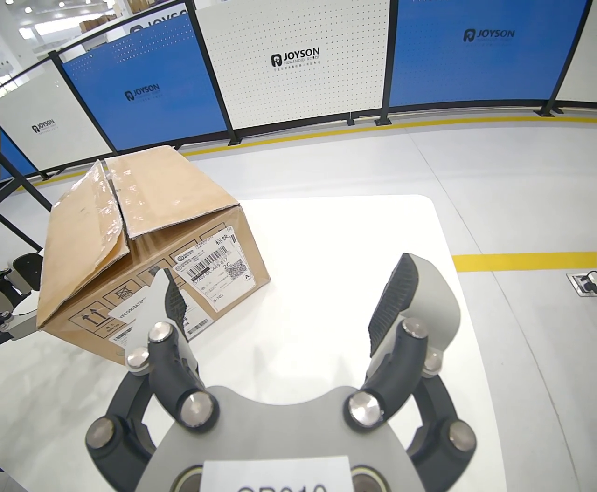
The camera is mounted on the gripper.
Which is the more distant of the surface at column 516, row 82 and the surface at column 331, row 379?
the surface at column 516, row 82

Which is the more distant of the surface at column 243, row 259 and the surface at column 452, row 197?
the surface at column 452, row 197

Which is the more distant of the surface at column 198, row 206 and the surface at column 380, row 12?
the surface at column 380, row 12

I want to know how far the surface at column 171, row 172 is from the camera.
33.4cm

